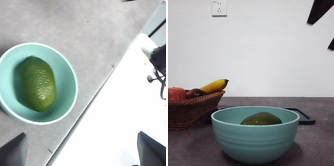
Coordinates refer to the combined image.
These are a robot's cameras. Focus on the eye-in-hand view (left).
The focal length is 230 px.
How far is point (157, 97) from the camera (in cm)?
52.6
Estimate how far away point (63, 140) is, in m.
0.376
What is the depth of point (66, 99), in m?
0.354
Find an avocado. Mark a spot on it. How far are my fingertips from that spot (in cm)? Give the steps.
Where the fingertips would meet: pixel (84, 138), depth ≈ 12.3 cm
Avocado: pixel (35, 84), depth ≈ 32.6 cm
Forward = object depth - fingertip depth = 32.6 - 12.3 = 20.3 cm
Right of the fingertips ≈ -6.8 cm
Down from the fingertips ≈ -2.8 cm
Total distance = √(forward² + right² + down²) = √(20.3² + (-6.8)² + (-2.8)²) = 21.6 cm
